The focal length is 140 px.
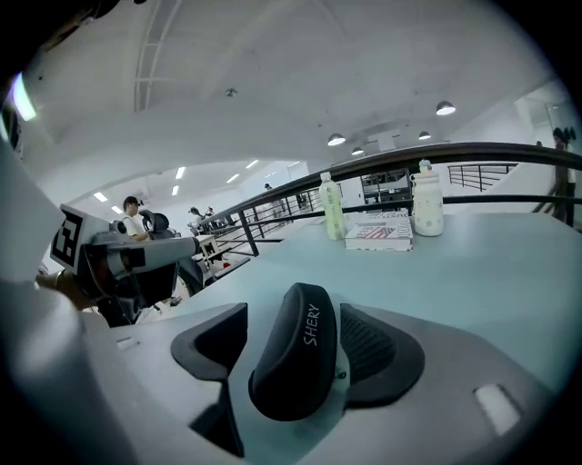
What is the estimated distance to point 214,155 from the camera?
2584 mm

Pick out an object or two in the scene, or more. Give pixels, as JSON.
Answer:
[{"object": "case", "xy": [296, 363]}]

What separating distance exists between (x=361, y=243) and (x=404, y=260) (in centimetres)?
11.2

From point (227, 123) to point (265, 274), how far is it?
3.785m

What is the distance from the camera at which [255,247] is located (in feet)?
5.108

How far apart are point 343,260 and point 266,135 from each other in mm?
4343

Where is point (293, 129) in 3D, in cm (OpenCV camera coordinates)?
(7.3, -362.9, 396.5)

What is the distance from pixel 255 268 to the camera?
1.376ft

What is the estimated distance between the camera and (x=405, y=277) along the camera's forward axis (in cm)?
20.3

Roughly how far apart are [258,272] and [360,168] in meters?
0.631

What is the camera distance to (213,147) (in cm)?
250.5

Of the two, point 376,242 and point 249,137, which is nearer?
point 376,242

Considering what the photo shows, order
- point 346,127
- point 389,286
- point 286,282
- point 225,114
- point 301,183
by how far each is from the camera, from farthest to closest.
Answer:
point 346,127 → point 225,114 → point 301,183 → point 286,282 → point 389,286

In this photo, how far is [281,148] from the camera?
3932 millimetres

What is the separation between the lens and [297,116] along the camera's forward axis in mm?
3526

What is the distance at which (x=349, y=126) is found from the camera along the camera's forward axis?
4361 millimetres

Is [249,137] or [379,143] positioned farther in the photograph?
[379,143]

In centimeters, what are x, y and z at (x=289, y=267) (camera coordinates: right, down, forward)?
(-0.4, 8.5, 37.0)
